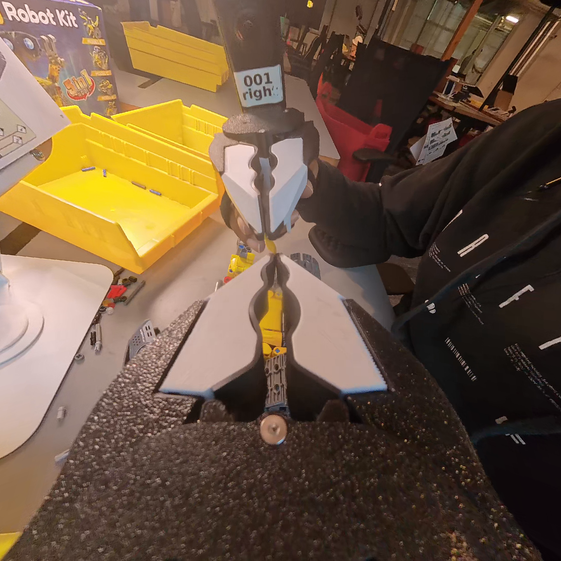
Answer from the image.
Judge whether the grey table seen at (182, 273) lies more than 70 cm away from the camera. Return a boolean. False
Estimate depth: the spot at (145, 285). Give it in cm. Around 33.7 cm.
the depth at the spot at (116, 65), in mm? The depth is 727 mm.
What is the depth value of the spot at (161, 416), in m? It's 0.058 m away.
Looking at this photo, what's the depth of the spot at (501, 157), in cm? Roughly 28.4 cm.
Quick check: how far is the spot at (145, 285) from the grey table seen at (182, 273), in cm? 5.3 cm
